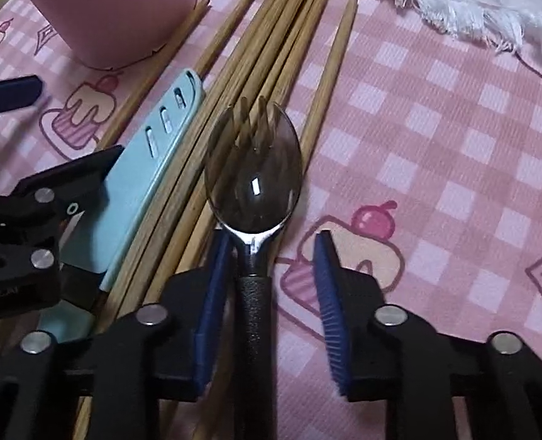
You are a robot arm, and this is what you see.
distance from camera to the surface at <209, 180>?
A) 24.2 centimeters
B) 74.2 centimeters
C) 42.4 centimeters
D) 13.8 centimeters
D) 13.8 centimeters

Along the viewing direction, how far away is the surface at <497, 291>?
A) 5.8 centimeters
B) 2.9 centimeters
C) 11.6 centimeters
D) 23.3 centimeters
C) 11.6 centimeters

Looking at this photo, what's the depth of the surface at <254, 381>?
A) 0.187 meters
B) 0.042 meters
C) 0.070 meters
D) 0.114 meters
D) 0.114 meters

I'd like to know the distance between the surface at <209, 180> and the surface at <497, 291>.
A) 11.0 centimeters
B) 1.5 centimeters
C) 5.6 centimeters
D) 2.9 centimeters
A) 11.0 centimeters

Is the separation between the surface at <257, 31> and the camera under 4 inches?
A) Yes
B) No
B) No

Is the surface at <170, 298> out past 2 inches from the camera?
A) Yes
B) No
A) Yes

